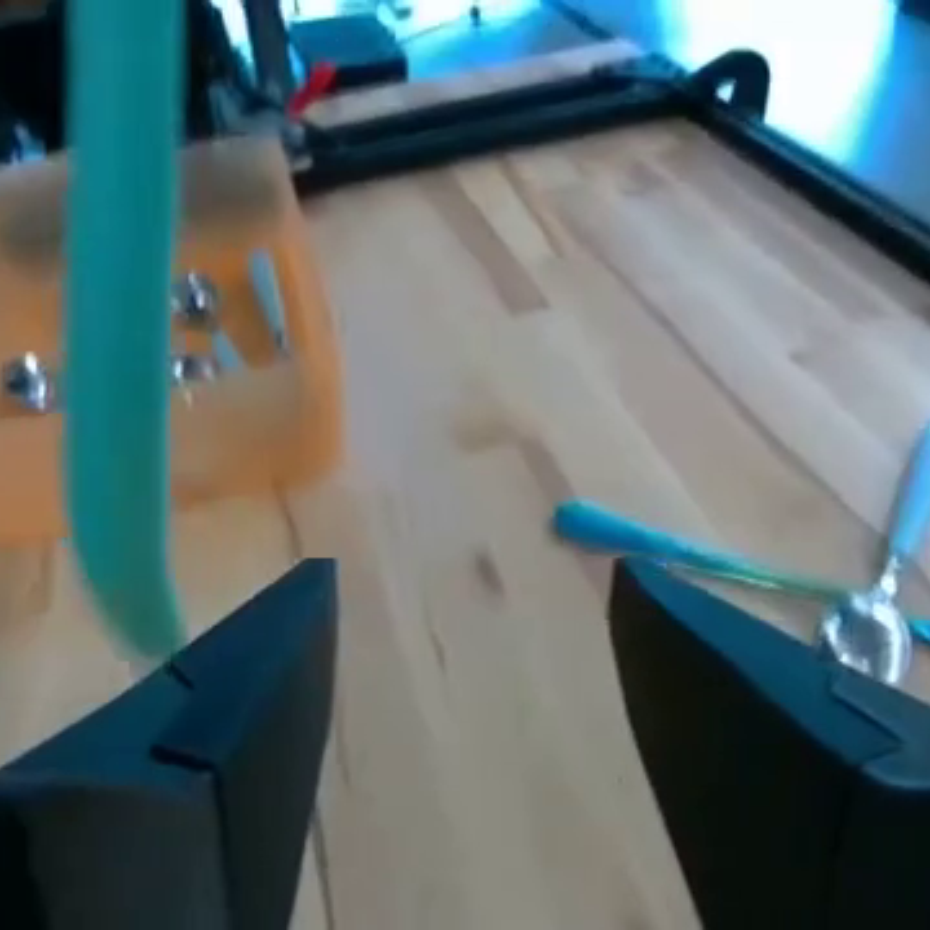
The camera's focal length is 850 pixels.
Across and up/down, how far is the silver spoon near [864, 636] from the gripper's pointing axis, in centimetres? Right by 14.1 centimetres, then down by 10.0 centimetres.
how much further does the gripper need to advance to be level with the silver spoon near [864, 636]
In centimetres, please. 15.0 centimetres.
